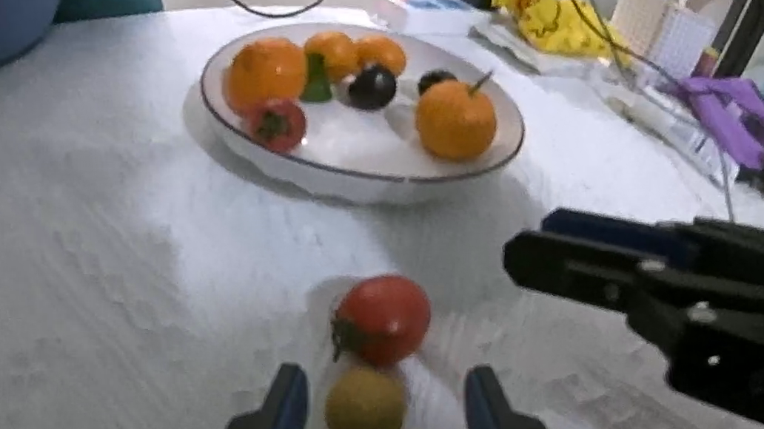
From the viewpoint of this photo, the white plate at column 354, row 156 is 22.3 centimetres away.
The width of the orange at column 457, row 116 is 4.2 centimetres.
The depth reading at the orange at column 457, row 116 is 21.5 centimetres.
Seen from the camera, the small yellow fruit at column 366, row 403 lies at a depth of 12.4 centimetres.
